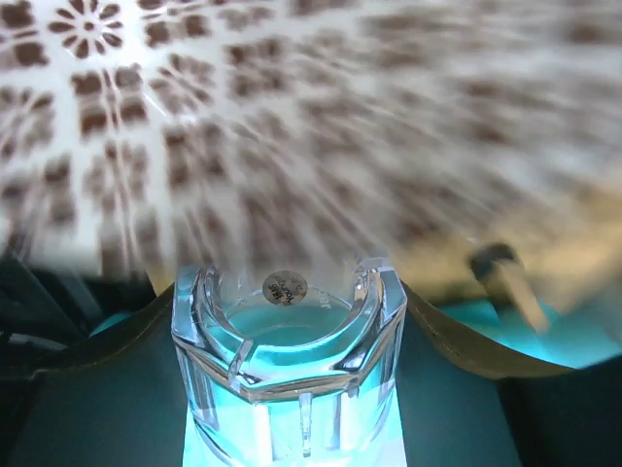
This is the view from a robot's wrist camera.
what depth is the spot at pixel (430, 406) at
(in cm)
6.9 cm
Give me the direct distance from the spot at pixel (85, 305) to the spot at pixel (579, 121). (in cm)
23.6 cm
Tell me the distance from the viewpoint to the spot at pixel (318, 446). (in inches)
4.1 in
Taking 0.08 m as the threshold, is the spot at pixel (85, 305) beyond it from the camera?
yes
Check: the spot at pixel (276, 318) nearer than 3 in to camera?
no
